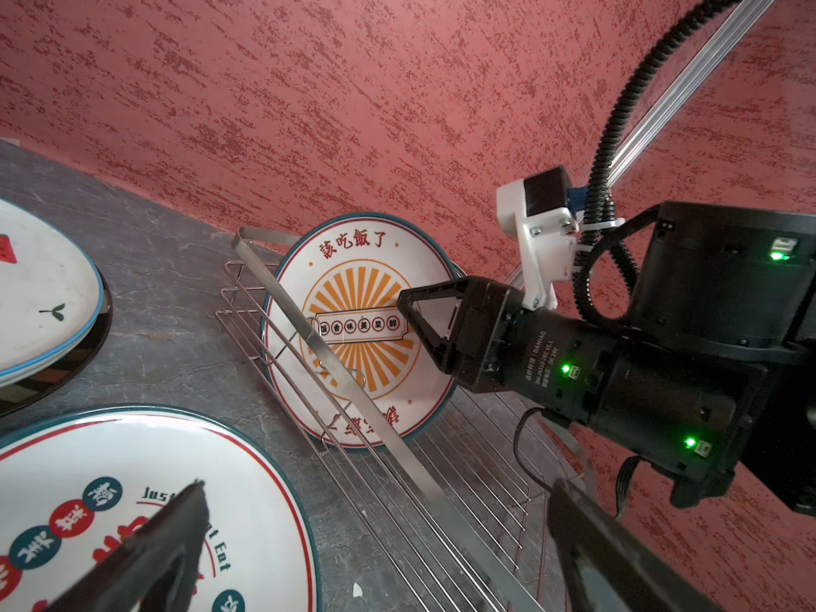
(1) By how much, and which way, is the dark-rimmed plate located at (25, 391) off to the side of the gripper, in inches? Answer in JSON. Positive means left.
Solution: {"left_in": 8.0}
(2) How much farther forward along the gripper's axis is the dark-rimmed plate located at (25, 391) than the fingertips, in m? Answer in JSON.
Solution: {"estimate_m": 0.099}
